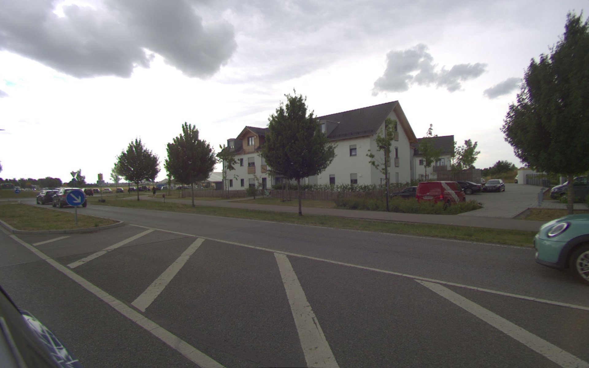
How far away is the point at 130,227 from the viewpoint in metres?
11.8

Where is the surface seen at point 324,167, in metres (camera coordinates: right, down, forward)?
(1.98, -0.86, 17.41)

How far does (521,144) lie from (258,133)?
112 ft

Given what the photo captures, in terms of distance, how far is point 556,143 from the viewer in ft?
33.6

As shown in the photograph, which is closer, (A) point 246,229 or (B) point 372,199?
(A) point 246,229

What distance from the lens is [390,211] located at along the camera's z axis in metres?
20.1

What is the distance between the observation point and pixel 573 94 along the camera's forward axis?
879 cm

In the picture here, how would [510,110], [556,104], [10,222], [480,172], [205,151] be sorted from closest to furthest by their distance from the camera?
1. [556,104]
2. [510,110]
3. [10,222]
4. [205,151]
5. [480,172]

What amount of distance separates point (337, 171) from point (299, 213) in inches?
550

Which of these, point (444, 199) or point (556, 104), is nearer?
point (556, 104)

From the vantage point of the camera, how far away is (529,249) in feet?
22.0

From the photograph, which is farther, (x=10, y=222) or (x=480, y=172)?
(x=480, y=172)

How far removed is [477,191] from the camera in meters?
33.9

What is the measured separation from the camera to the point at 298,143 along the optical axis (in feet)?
53.6

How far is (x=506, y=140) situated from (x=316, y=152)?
27.2 ft

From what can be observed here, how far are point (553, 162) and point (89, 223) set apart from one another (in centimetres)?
1690

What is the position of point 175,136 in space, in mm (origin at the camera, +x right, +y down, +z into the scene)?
(-9825, -3922, 26368)

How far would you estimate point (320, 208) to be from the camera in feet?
76.6

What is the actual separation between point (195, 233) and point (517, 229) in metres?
12.5

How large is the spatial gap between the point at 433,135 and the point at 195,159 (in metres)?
22.8

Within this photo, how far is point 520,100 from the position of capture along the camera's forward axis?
10980 millimetres

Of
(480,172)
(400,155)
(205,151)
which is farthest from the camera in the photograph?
(480,172)

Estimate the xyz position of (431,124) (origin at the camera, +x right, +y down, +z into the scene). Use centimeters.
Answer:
(1415, -565, 3050)
